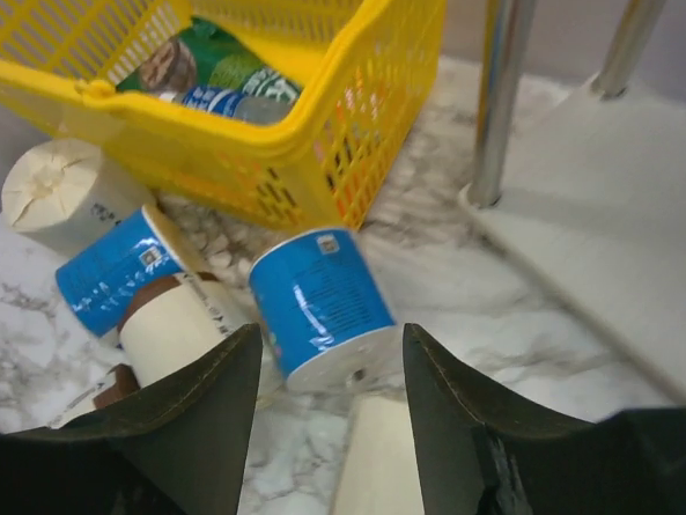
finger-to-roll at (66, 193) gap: 40.7 centimetres
